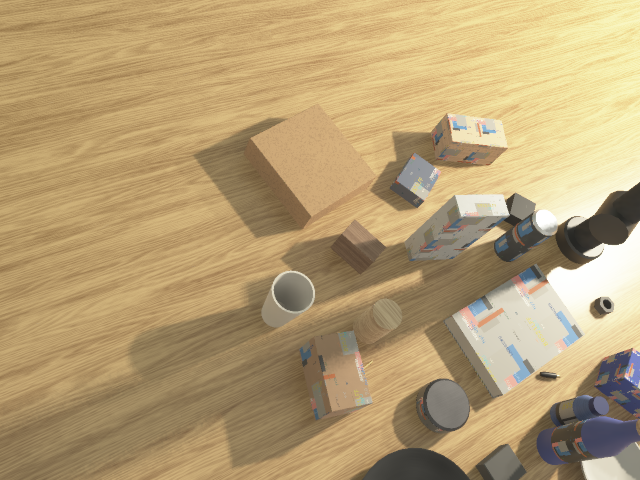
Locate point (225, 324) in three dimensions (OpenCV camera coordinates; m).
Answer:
(-0.149, 0.134, 1.000)

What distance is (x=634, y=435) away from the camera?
0.913m

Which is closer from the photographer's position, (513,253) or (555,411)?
(555,411)

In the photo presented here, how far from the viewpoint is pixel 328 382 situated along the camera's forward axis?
0.931 m

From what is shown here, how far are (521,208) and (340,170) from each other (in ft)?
1.291

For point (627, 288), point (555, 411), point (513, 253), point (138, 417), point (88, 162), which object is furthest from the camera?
point (627, 288)

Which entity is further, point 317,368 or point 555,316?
point 555,316

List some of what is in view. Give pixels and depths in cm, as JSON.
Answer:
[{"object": "block", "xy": [358, 247], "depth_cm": 106.6}, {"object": "box", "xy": [415, 180], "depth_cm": 120.0}]

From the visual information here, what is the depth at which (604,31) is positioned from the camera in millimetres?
1640

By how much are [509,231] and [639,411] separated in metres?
0.403

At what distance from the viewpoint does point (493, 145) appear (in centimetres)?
124.9

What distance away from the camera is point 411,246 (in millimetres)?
1147

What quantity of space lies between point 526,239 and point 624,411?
0.374 m

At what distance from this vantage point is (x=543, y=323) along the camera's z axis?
1.157 metres

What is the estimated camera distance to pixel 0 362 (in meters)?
0.876

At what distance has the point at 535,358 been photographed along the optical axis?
1.121 m

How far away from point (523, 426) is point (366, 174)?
1.701 ft

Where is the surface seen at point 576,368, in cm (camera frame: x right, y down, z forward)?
(47.9, 24.0, 118.0)
